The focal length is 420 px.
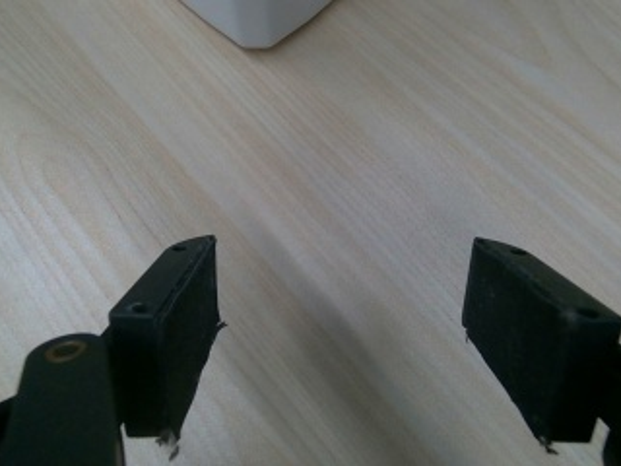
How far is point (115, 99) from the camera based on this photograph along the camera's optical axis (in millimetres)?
153

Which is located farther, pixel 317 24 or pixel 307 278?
pixel 317 24

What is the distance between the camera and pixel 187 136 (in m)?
0.15

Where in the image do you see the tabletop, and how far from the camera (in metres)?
[375,158], 0.152 metres

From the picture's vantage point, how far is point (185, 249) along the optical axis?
90mm

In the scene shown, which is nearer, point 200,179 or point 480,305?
point 480,305

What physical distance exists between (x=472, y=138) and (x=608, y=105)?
0.06 m

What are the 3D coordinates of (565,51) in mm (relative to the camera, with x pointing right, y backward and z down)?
(100, -167, -71)

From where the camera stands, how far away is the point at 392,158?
152mm

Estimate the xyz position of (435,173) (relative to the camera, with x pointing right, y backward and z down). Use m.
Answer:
(0.045, -0.151, -0.021)

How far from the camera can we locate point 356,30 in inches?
6.50

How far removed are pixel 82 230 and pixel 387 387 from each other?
0.11 m

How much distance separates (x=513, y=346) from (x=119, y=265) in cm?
11.8

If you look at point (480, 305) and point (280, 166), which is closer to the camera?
point (480, 305)

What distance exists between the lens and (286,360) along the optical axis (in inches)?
5.26

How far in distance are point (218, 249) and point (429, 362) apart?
78 mm

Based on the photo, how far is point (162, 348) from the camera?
0.216 feet

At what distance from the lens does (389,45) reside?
0.16 metres
